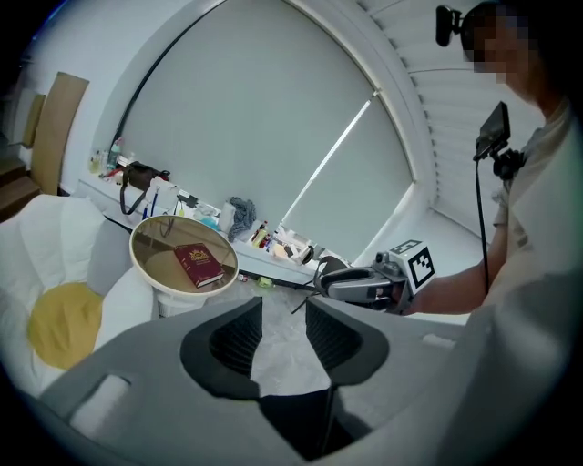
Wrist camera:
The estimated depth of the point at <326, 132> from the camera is 44.9 in.
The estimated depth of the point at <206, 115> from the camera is 30.2 in.
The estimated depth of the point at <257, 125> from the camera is 36.8 in.
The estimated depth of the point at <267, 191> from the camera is 48.6 in.
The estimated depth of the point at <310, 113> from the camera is 39.7 in.
